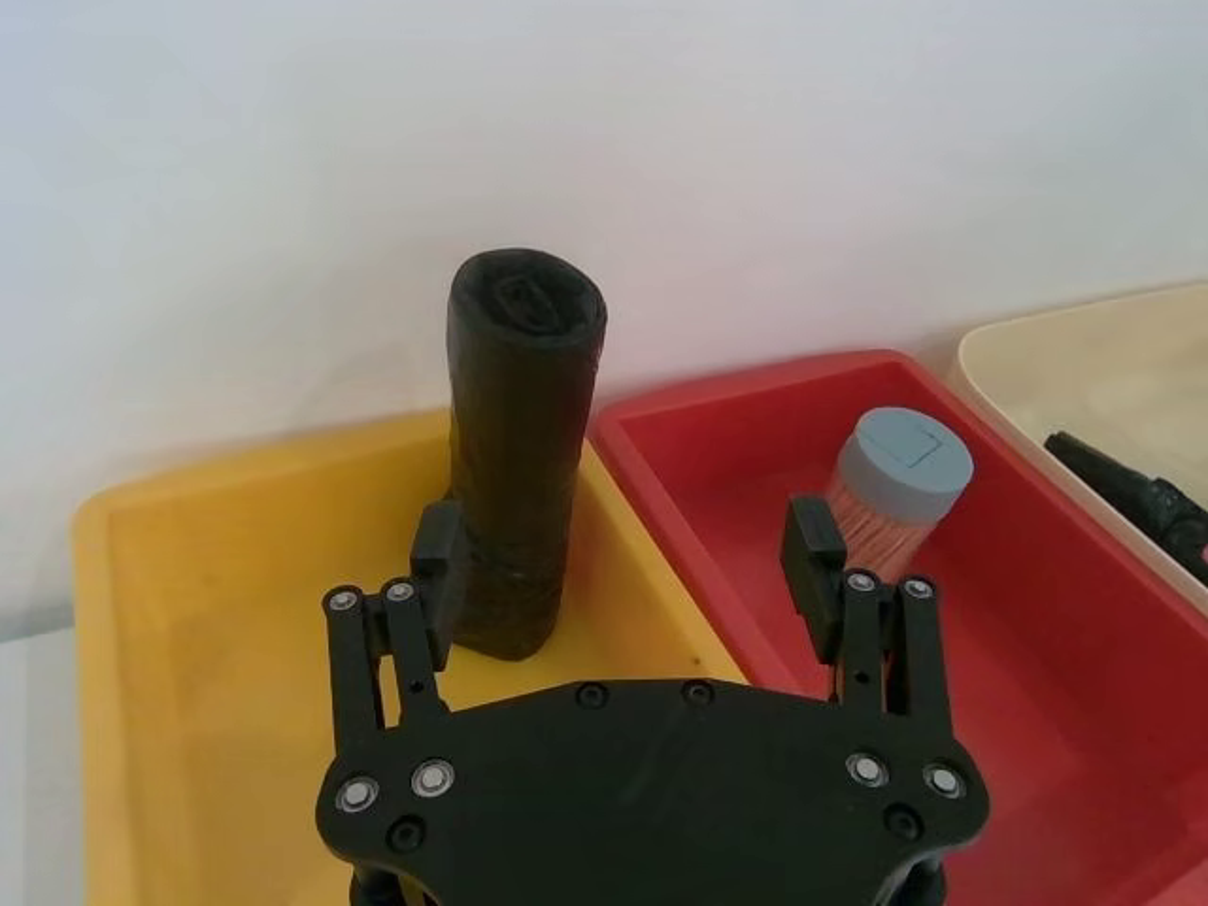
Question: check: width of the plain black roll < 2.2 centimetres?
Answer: no

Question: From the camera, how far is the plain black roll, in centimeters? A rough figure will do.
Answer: The depth at the plain black roll is 23 centimetres.

